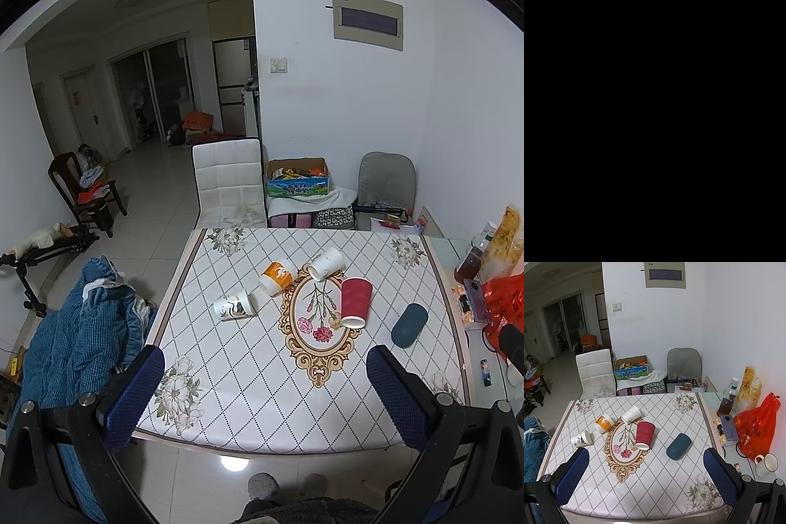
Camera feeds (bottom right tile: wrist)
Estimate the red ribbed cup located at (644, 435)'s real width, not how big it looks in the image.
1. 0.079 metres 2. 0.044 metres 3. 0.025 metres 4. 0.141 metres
1. 0.079 metres
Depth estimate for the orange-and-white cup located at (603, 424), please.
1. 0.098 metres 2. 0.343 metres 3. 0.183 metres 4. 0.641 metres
4. 0.641 metres
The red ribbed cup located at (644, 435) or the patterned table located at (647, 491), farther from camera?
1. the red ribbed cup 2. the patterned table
1. the red ribbed cup
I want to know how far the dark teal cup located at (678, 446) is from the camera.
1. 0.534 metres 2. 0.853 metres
1. 0.534 metres
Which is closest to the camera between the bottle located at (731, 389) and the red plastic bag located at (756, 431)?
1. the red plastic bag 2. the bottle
1. the red plastic bag
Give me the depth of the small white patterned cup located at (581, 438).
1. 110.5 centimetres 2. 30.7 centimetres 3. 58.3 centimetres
3. 58.3 centimetres
